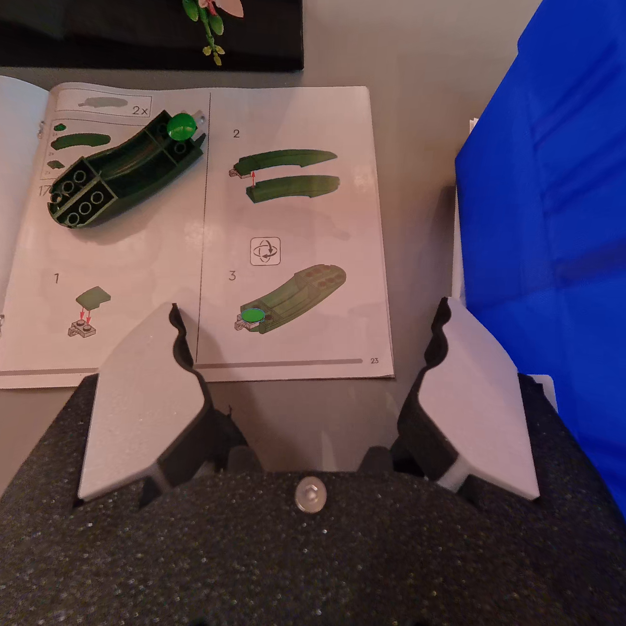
<question>depth check: the blue bin located at column 558, row 203 vs the bright green round tile located at column 181, row 126, which is farther
Answer in a sentence.</question>
<answer>The bright green round tile is further away.</answer>
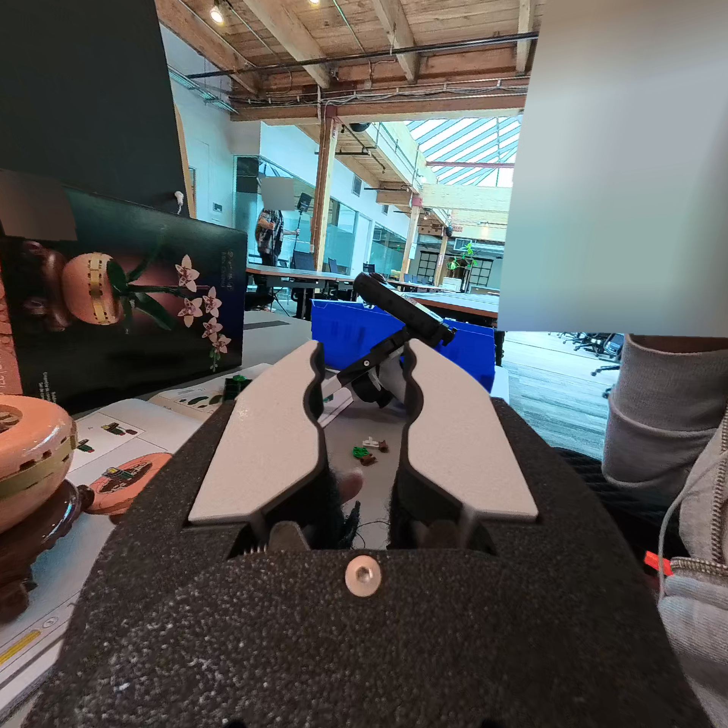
<question>depth check: the booklet located at column 130, row 425 vs the leaf located at column 240, row 378, which is farther
Answer in a sentence.</question>
<answer>The leaf is further away.</answer>
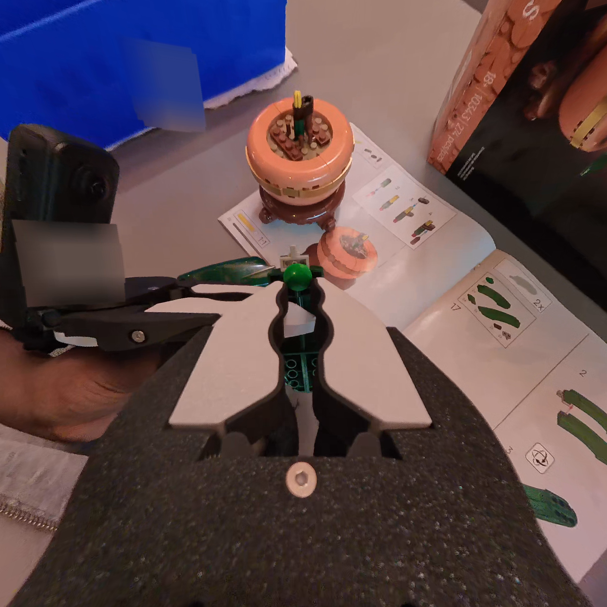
<question>depth check: the round bright green stud located at column 297, row 277 vs the loose green leaf located at column 551, row 505, which is farther
Answer in a sentence.</question>
<answer>The loose green leaf is further away.</answer>
